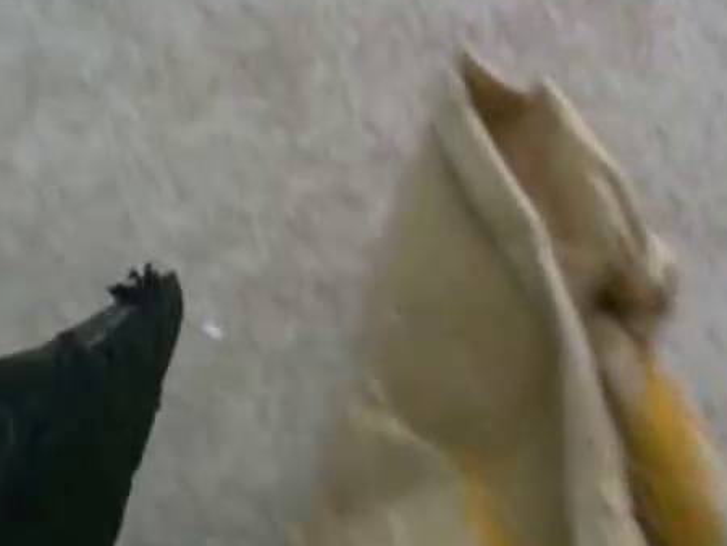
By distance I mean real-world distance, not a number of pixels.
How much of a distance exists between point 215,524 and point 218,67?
0.101 m

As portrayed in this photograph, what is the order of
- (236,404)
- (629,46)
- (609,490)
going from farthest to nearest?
(629,46) → (236,404) → (609,490)

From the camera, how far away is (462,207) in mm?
123

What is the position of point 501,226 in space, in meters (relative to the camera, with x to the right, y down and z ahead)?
(0.021, -0.005, 0.116)

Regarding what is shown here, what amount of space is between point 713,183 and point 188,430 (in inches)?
6.61

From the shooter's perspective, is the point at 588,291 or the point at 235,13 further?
the point at 235,13

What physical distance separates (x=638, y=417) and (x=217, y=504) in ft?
0.261

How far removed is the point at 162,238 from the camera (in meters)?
0.182

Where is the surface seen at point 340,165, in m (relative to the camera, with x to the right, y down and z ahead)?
(-0.005, -0.021, 0.205)

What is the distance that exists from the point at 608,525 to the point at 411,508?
3.5 cm

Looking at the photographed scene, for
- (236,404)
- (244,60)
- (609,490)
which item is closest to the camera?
(609,490)

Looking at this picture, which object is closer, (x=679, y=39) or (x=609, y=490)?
(x=609, y=490)

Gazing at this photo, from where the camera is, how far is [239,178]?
0.195 meters

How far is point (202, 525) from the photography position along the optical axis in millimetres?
149

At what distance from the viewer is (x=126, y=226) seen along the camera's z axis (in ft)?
0.595

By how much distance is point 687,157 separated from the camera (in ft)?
0.784

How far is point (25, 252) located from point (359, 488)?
0.277 feet

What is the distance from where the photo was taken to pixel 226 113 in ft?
0.675

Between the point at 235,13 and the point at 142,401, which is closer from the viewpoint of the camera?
the point at 142,401

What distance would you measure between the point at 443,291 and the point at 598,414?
2.9 centimetres

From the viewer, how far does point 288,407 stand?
6.50 inches

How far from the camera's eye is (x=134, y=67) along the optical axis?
0.208 metres

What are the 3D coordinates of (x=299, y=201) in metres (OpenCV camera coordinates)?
(-0.015, -0.013, 0.196)
